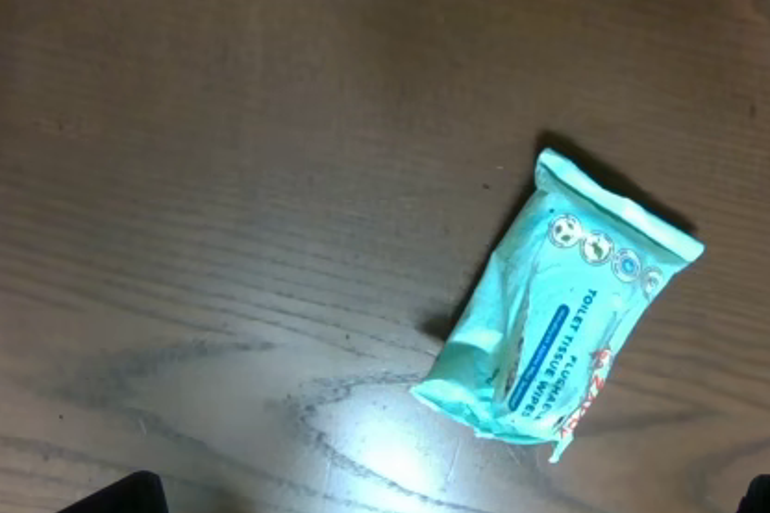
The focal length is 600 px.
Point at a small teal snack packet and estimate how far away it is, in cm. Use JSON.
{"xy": [589, 252], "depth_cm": 24.5}
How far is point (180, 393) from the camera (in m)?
0.284
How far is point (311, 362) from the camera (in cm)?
28.5
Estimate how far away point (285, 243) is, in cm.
26.9
